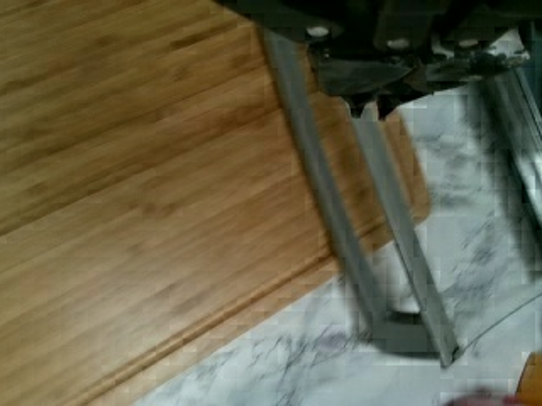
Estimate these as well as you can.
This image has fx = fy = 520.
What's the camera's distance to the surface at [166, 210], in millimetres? 375 millimetres
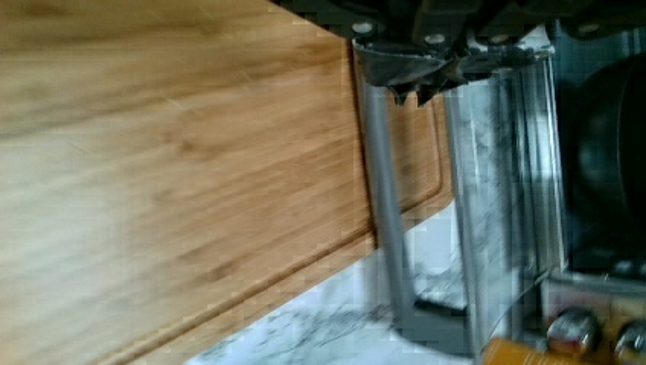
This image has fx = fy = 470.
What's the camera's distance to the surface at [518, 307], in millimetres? 468 millimetres
